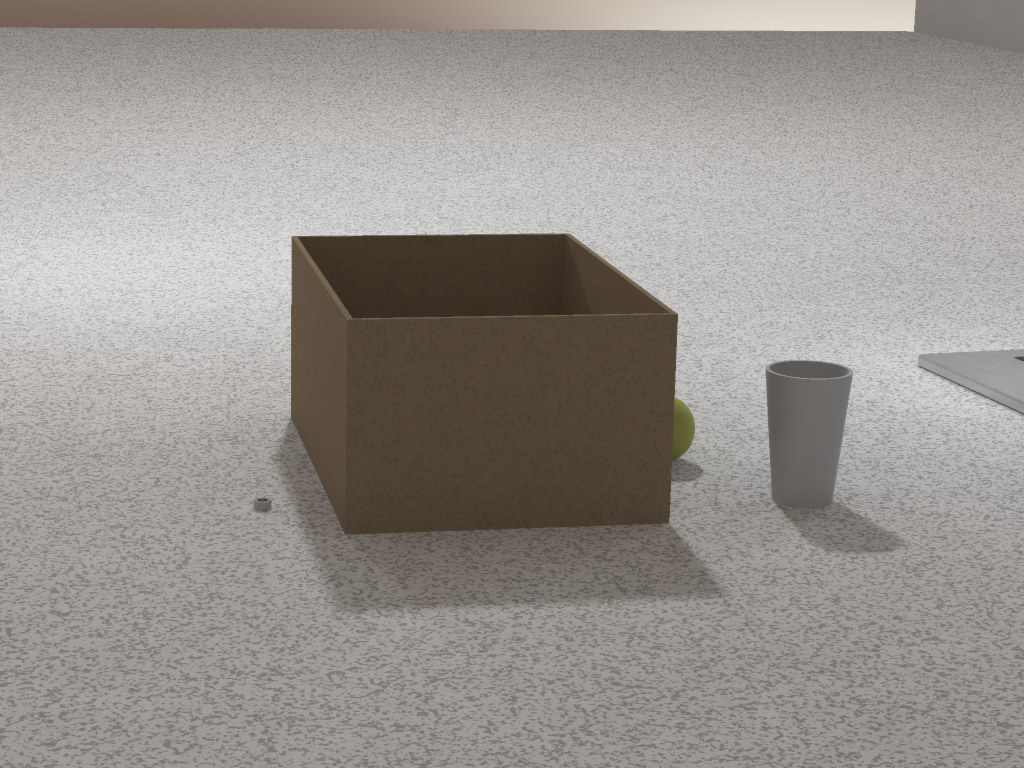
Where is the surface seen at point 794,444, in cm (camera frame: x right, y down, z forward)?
(23.0, 4.9, 191.6)

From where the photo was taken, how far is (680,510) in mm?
1916

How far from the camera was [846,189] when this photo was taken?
3.713m

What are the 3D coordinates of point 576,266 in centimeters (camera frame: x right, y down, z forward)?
(5.9, -10.7, 215.6)

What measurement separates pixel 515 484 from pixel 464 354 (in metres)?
0.113

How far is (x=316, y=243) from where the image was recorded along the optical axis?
215.2cm

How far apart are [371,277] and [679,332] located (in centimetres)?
54.0

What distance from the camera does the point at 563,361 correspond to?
72.09 inches

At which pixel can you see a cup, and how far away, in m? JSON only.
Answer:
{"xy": [806, 429], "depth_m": 1.910}

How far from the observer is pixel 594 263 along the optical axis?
208.8cm

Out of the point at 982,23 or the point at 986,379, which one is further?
the point at 982,23

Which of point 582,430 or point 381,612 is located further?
point 582,430

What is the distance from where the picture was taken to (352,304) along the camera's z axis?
2172 millimetres

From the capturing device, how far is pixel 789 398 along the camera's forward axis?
1.907 m

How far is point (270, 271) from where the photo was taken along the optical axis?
9.530 feet

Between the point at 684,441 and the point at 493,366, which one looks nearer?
the point at 493,366

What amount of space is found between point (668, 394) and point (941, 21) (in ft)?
16.671

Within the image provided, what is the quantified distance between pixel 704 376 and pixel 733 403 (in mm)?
116
